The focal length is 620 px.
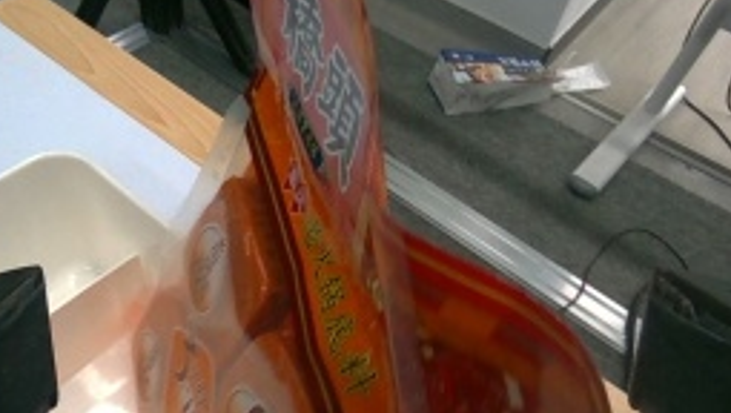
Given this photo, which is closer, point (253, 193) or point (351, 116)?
point (351, 116)

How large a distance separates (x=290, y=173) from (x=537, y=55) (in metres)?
1.66

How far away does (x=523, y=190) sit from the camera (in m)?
1.49

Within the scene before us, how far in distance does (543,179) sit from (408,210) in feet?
1.14

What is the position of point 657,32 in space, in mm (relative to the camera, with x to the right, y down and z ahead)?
(848, -504, 1990)

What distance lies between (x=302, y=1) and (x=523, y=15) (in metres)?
1.68

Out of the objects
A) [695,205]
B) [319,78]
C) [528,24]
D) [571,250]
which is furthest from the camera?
[528,24]

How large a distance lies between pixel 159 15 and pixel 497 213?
3.184ft

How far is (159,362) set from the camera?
10.44 inches

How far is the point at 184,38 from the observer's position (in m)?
1.60

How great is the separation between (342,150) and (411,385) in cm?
7.3

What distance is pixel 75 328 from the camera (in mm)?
301

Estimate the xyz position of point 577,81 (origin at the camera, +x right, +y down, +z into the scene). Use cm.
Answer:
(53.9, -31.8, 171.5)

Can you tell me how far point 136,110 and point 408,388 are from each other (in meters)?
0.43

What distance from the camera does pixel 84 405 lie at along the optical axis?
1.021ft

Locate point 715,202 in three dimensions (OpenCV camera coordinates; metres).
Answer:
(0.814, -0.005, 1.575)

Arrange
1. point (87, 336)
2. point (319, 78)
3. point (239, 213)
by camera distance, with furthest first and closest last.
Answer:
1. point (87, 336)
2. point (239, 213)
3. point (319, 78)

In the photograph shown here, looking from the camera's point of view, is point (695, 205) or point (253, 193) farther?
point (695, 205)

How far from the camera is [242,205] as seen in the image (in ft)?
0.73

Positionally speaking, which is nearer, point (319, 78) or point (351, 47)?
point (351, 47)

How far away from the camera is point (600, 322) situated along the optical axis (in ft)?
4.21

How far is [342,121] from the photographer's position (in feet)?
0.57

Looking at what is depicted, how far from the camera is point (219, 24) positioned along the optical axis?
4.850ft
